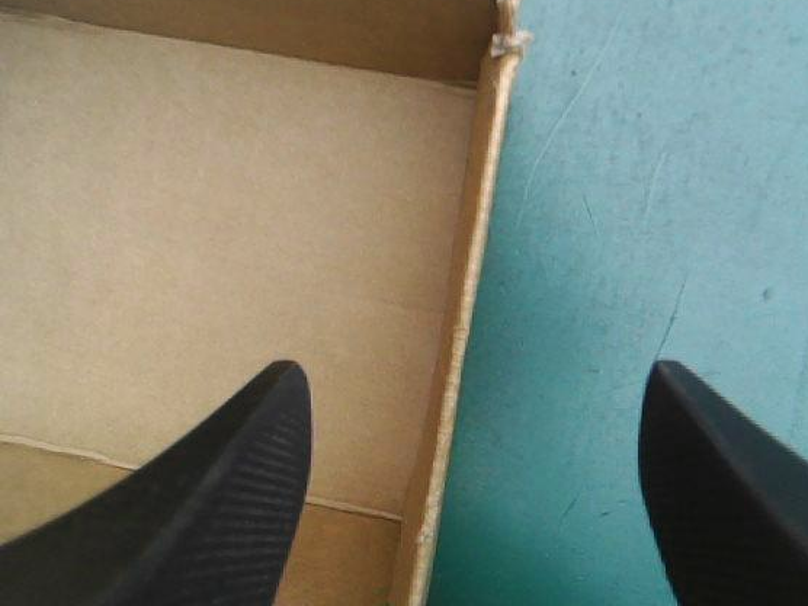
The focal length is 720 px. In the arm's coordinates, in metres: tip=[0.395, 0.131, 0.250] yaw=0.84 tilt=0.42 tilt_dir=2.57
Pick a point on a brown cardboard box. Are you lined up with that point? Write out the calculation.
Brown cardboard box: pixel (250, 132)
Where the gripper would land: (492, 324)
Error right in the image ≈ -0.099 m
Error up in the image ≈ 0.074 m
Image right, in the arm's axes = (cos(yaw), sin(yaw)) = (cos(0.84), sin(0.84)) = (0.667, 0.745)
Image up, in the arm's axes = (-sin(yaw), cos(yaw)) = (-0.745, 0.667)
Move = error right × image right + error up × image up = -0.099 × (0.667, 0.745) + 0.074 × (-0.745, 0.667) = (-0.121, -0.024) m
New position = tip + move = (0.395, 0.131) + (-0.121, -0.024) = (0.274, 0.107) m
Length of the move = √((-0.121)² + (-0.024)²) = 0.123 m
Lined up (within 0.02 m)? 0.123 ≥ 0.02, so no
